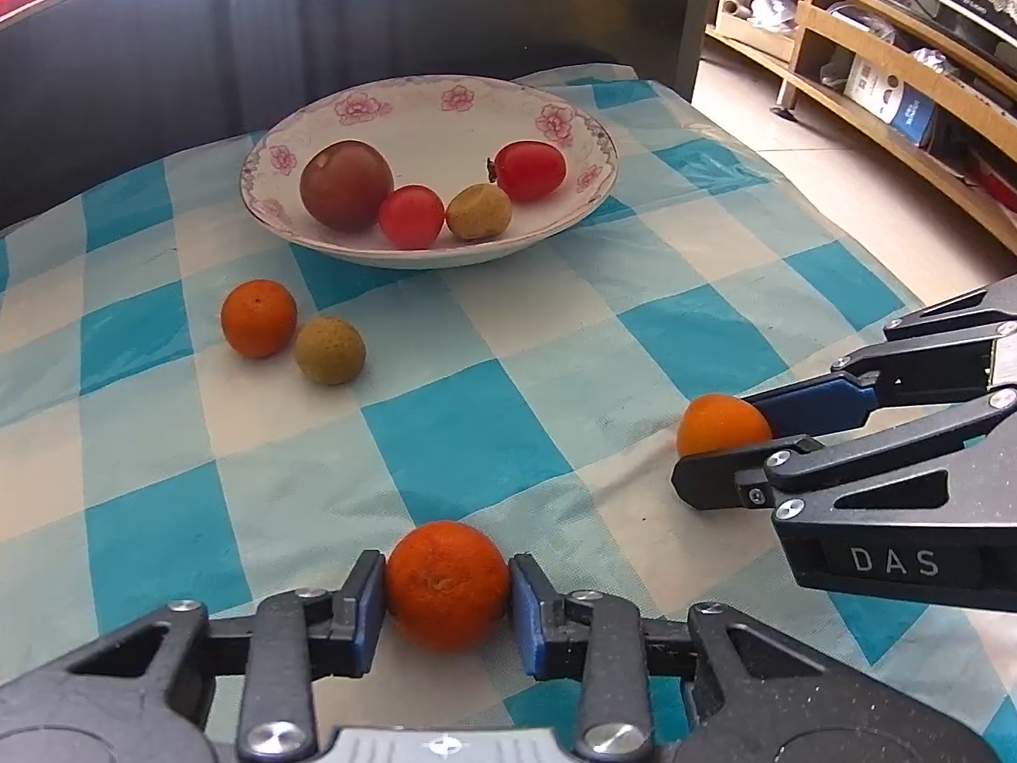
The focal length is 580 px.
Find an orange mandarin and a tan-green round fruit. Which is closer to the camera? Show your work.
Orange mandarin: pixel (447, 586), depth: about 13.2 cm
Tan-green round fruit: pixel (329, 350), depth: about 20.2 cm
Comparison: 13.2 < 20.2
Closer: orange mandarin
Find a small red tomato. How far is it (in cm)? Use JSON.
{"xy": [410, 217], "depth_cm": 22.8}
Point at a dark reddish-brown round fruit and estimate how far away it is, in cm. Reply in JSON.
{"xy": [347, 183], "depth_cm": 22.9}
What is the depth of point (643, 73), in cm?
38.2
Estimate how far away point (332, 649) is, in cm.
10.0
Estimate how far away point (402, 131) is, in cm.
30.1
